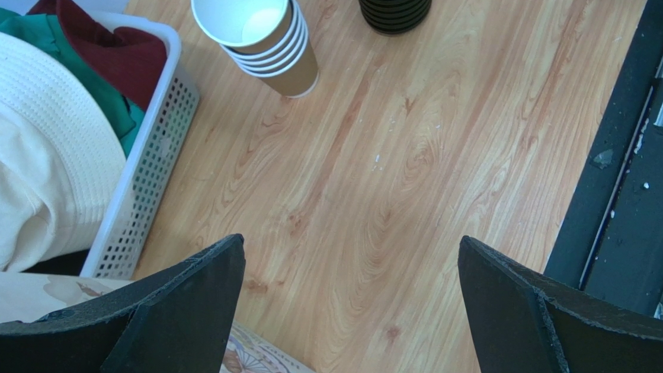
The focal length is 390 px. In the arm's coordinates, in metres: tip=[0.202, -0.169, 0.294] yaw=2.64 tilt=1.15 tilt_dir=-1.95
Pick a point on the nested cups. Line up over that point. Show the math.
Nested cups: at (293, 67)
Where the gripper would land: (420, 283)
Error right in the picture ≈ -0.122 m
Error up in the picture ≈ 0.229 m
Picture right, in the arm's axes = (cos(yaw), sin(yaw)) = (cos(2.64), sin(2.64)) = (-0.877, 0.481)
Picture up, in the arm's axes = (-sin(yaw), cos(yaw)) = (-0.481, -0.877)
Move = error right · picture right + error up · picture up = -0.122 · (-0.877, 0.481) + 0.229 · (-0.481, -0.877) = (-0.003, -0.260) m
Goal = tip + move = (0.202, -0.169) + (-0.003, -0.260) = (0.199, -0.429) m
Length of the move = √((-0.003)² + (-0.260)²) = 0.260 m
Lined up before moving (within 0.02 m)? 0.260 ≥ 0.02, so no
